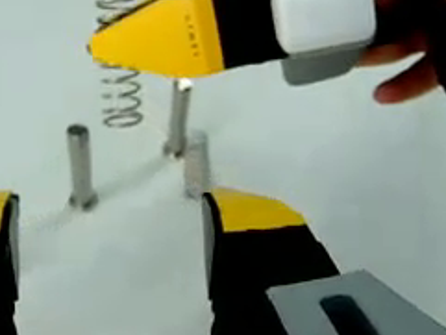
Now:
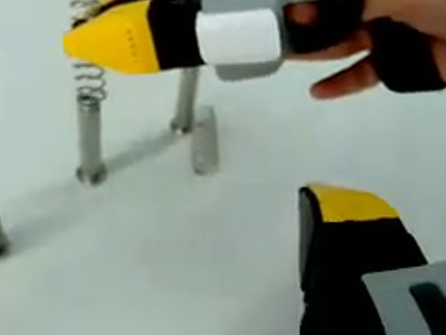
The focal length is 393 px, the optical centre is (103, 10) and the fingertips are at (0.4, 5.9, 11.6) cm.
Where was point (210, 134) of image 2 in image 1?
[202, 157]
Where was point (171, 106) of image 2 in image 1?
[163, 131]
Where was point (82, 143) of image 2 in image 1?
[73, 172]
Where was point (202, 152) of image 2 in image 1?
[195, 176]
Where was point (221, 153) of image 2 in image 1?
[213, 176]
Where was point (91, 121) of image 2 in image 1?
[81, 150]
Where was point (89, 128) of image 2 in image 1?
[80, 157]
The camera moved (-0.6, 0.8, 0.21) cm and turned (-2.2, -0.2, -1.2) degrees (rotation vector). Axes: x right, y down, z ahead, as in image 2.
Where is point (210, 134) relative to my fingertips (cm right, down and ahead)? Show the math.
In image 1: (202, 157)
Lens distortion: large, but it mostly cancels out here
With the camera's turn undone = (202, 157) rotated by (2.2, 0.2, 1.2) degrees = (199, 142)
Disparity in x = 199 - 210 = -11 px
Pixels from centre = 199 - 103 = 96 px
Depth = (focal length · move right - pixels from centre · move ahead) / disparity = (393 · (-0.6) - 96 · 0.21) / (-11) = (-235.8 - 20.16) / (-11) = -255.96 / (-11) = 23.3 cm
Right of the camera ≈ 6.8 cm
Down from the camera ≈ 7.8 cm
Offset = (right, down, depth) - fingertips = (6.8, 7.8, 23.3) - (0.4, 5.9, 11.6) = (6.4, 1.9, 11.7) cm
Is that point where the fingertips would close? no
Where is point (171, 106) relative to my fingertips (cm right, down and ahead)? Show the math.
In image 1: (163, 131)
Lens distortion: too large to triangulate
Estimated depth ≈ 28.1 cm
Right of the camera ≈ 5.0 cm
Down from the camera ≈ 7.1 cm
Offset = (right, down, depth) - fingertips = (5.0, 7.1, 28.1) - (0.4, 5.9, 11.6) = (4.6, 1.2, 16.5) cm
Is that point where the fingertips would close? no
